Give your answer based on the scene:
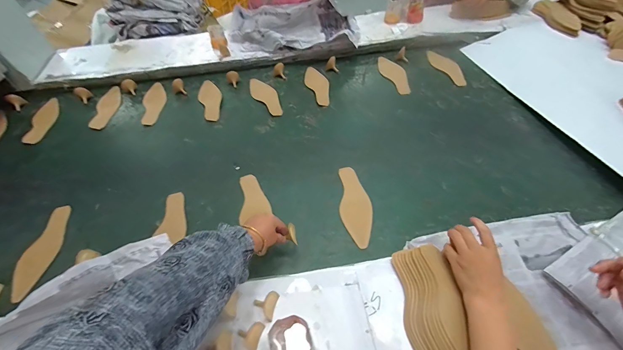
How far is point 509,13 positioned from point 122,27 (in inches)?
67.37

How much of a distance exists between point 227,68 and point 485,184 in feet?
3.214

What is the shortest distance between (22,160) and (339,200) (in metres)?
1.003

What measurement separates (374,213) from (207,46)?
0.996m

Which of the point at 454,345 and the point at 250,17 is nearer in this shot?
the point at 454,345

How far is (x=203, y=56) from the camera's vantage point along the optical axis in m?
1.200

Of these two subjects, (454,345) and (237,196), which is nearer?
(454,345)

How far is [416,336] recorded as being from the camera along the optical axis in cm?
49.7

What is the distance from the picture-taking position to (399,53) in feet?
3.630

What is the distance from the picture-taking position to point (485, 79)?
1.034 meters

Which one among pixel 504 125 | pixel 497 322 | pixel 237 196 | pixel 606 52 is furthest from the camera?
pixel 606 52

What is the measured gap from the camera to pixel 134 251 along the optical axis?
54.0 cm

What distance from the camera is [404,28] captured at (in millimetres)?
1185

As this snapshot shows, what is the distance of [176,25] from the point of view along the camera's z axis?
1349 mm

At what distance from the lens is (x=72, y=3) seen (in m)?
1.578

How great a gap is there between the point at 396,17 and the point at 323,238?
1019mm

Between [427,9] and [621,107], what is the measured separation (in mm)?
802

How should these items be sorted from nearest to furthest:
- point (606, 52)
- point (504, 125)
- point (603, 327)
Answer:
point (603, 327), point (504, 125), point (606, 52)

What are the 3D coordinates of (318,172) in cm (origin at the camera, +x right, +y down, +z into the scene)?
(2.1, -0.7, 81.1)

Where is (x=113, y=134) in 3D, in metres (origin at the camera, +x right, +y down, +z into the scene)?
(-0.651, -0.134, 0.936)

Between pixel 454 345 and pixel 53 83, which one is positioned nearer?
pixel 454 345

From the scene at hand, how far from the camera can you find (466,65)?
1.097 m

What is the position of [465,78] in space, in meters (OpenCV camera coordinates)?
(0.571, -0.357, 1.054)
